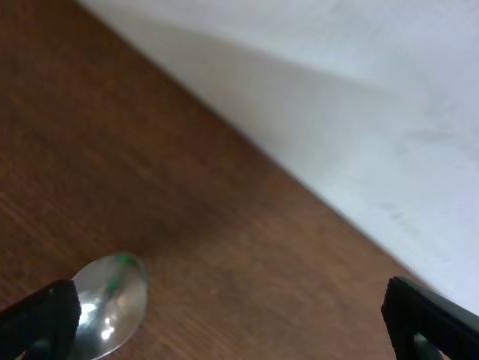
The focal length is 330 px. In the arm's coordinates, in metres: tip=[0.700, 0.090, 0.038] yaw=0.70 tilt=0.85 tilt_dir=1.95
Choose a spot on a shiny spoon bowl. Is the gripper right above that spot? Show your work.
Shiny spoon bowl: pixel (111, 302)
Going straight down, the gripper lands at: (198, 294)
Error right in the image ≈ -0.033 m
Error up in the image ≈ -0.004 m
Image right, in the arm's axes = (cos(yaw), sin(yaw)) = (cos(0.70), sin(0.70)) = (0.765, 0.644)
Image up, in the arm's axes = (-sin(yaw), cos(yaw)) = (-0.644, 0.765)
Move = error right * image right + error up * image up = -0.033 * (0.765, 0.644) + (-0.004) * (-0.644, 0.765) = (-0.023, -0.024) m
New position = tip + move = (0.700, 0.090) + (-0.023, -0.024) = (0.677, 0.066) m
Distance to move = sqrt((-0.023)^2 + (-0.024)^2) = 0.033 m
Lined up (within 0.02 m)? 0.033 >= 0.02, so no
